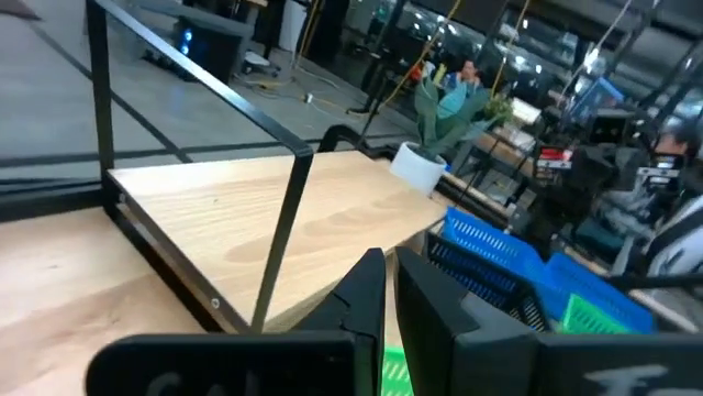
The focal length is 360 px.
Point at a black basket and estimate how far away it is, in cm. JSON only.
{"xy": [489, 281], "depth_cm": 46.5}
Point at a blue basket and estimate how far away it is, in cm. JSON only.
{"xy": [572, 275], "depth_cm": 57.6}
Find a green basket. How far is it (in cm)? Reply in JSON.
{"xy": [584, 320], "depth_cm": 45.9}
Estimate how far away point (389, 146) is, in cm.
84.2
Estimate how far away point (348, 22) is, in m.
3.703
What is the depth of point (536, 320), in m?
0.404
